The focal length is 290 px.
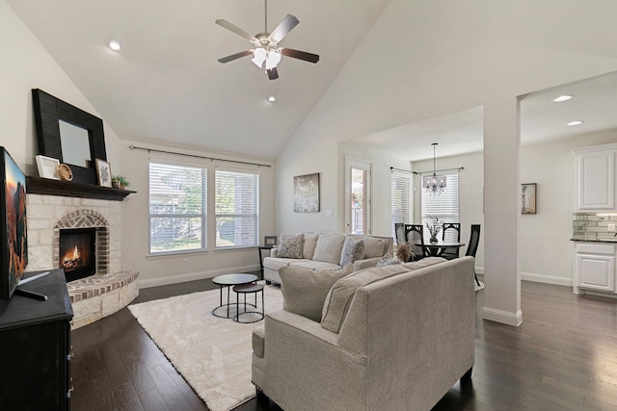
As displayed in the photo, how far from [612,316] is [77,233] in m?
7.21

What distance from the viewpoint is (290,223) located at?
6602mm

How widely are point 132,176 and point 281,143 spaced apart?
3.01 m

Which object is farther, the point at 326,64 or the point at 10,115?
the point at 326,64

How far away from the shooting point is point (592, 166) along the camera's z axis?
471cm

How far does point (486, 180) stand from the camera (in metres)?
3.63

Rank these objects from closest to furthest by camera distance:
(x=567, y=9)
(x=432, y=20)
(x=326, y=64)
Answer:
(x=567, y=9)
(x=432, y=20)
(x=326, y=64)

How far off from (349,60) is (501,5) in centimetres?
242

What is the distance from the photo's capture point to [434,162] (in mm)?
7172

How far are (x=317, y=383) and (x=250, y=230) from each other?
17.6 ft

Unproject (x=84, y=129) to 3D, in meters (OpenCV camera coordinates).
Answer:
(-3.19, -1.08, 4.19)

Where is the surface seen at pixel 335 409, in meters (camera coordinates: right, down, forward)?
(0.13, 1.02, 1.47)

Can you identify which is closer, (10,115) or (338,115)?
(10,115)

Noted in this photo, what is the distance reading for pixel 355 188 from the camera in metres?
6.15

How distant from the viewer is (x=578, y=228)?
16.6 feet

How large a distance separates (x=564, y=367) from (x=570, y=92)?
290 centimetres

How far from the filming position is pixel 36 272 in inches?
90.0

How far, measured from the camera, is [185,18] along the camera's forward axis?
3764 mm

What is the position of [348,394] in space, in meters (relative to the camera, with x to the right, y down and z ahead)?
(0.19, 0.90, 1.40)

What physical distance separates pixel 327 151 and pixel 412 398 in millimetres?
4689

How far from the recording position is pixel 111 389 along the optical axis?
2201 millimetres

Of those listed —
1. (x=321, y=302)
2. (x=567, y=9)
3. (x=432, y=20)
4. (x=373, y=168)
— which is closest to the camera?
(x=321, y=302)

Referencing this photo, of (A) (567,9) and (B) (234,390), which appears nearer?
(B) (234,390)
